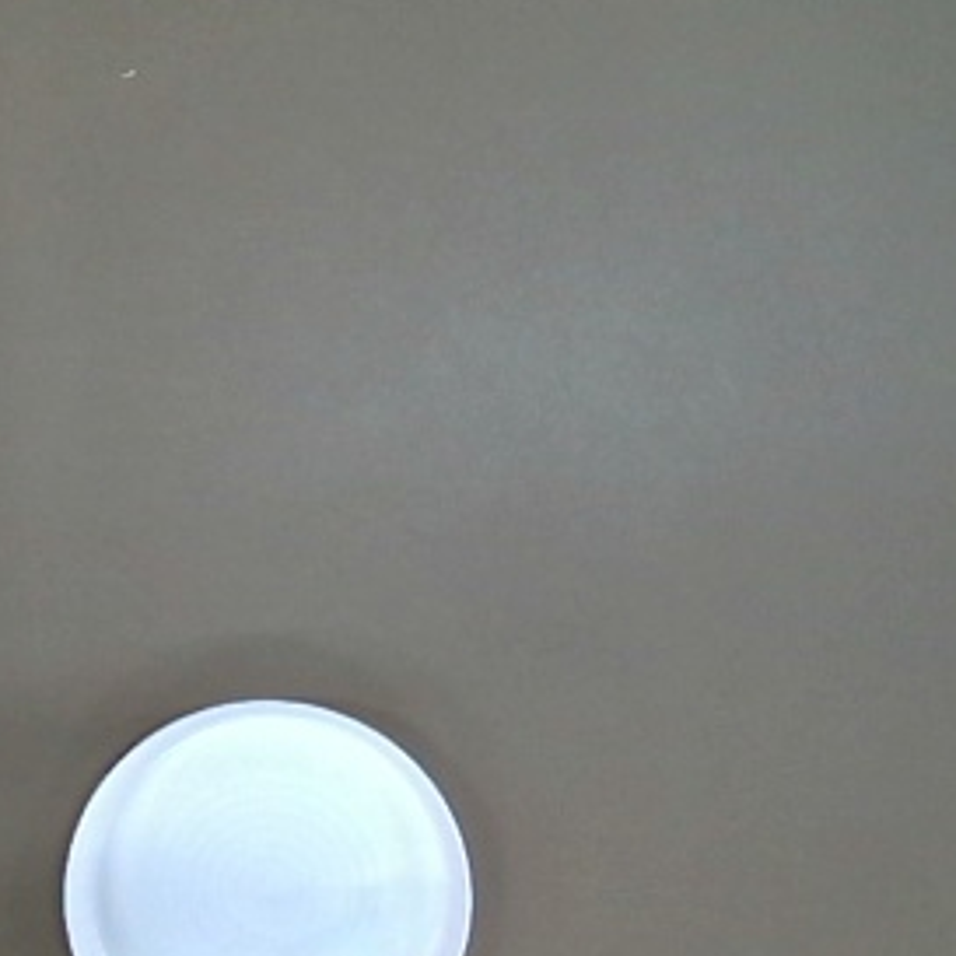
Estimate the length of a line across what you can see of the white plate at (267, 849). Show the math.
True size ≈ 18.5 cm
Edge pixels: (64, 898), (470, 898)
Apparent size = 470 - 64 = 406 px
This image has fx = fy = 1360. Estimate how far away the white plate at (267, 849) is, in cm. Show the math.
Depth = focal length × true size / apparent size = 1360 × 18.5 / 406 = 62.0 cm
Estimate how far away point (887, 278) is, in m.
0.599
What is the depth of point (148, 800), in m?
0.624
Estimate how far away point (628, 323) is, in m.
0.602
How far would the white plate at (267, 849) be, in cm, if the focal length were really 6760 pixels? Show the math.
Depth = focal length × true size / apparent size = 6760 × 18.5 / 406 = 308.0 cm
